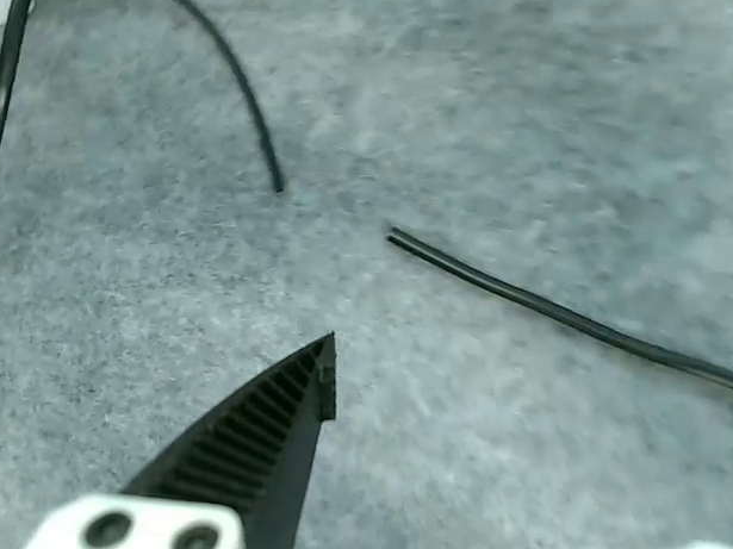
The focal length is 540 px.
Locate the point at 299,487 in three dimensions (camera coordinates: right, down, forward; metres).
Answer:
(-0.013, 0.042, 0.107)

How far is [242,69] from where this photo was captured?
0.598 ft

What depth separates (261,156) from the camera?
0.184m

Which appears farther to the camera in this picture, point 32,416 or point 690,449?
point 32,416

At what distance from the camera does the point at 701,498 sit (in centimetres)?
17.8

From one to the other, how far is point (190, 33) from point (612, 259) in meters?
0.159

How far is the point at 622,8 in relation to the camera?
6.56 inches

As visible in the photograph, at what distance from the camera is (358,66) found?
0.583 ft

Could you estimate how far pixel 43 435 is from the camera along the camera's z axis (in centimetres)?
20.5

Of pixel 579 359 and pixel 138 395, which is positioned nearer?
pixel 579 359

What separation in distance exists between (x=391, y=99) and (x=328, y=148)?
26 mm

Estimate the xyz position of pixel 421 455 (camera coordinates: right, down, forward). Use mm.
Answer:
(19, 63, 188)

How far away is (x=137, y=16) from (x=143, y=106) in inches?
1.20

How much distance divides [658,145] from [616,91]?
0.021m

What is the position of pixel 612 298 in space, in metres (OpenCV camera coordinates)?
(0.079, 0.008, 0.175)

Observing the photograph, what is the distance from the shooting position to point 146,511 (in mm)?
74

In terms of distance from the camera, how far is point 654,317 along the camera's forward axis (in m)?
0.174

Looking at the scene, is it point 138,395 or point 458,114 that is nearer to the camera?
point 458,114

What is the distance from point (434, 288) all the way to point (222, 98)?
0.320 ft

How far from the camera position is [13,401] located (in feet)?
0.672

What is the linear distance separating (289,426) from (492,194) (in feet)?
0.349
